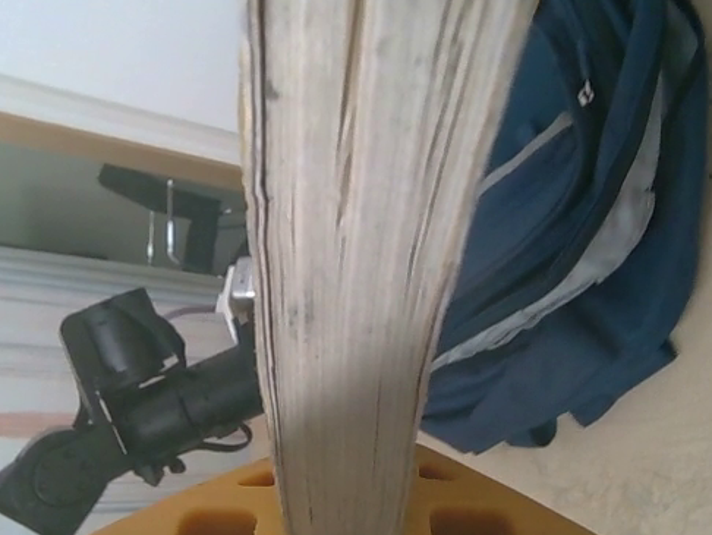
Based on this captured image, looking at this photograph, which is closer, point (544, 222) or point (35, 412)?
point (544, 222)

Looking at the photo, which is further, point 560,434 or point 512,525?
point 560,434

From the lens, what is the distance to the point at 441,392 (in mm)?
401

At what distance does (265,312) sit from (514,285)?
305 millimetres

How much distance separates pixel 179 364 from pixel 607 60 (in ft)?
1.11

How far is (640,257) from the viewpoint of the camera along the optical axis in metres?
0.32

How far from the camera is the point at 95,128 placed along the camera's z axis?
0.73m

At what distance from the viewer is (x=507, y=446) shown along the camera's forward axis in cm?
41.6

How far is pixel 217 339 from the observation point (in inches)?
37.28

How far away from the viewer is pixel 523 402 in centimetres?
36.2

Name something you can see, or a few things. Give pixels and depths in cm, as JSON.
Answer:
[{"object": "thin yellow paperback book", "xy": [361, 185], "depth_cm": 5.2}]

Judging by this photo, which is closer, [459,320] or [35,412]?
[459,320]

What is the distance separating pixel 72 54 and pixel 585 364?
61.7 centimetres

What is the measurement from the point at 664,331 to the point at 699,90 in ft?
0.43

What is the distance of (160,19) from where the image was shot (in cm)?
61.5

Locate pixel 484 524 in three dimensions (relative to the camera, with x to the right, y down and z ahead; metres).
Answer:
(0.016, 0.031, 0.069)

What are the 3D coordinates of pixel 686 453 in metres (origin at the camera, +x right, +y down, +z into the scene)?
(0.175, 0.098, 0.301)

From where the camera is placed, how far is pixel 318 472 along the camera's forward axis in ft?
0.20
